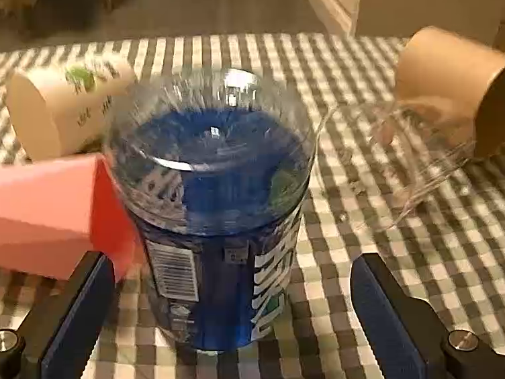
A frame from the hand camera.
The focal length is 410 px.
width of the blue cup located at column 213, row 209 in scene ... 2.2 inches
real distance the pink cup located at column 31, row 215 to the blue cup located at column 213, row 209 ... 3.9 inches
